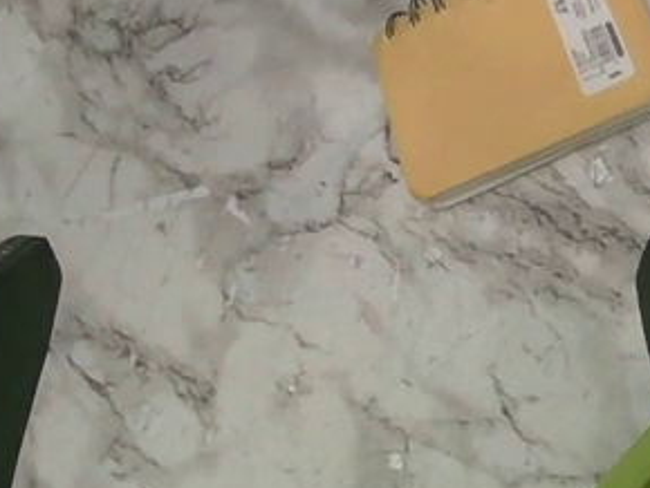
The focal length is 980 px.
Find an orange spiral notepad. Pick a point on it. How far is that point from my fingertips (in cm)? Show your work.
Where the fingertips would meet: at (341, 252), depth ≈ 14.9 cm
Orange spiral notepad: at (527, 59), depth ≈ 35.9 cm
Ahead = object depth − fingertip depth = 35.9 − 14.9 = 21.0 cm
Right of the fingertips ≈ 5.9 cm
Down from the fingertips ≈ -4.5 cm
Total distance = √(ahead² + right² + down²) = √(21.0² + 5.9² + (-4.5)²) = 22.3 cm
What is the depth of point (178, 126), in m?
0.448
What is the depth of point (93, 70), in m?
0.491
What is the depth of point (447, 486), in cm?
32.5
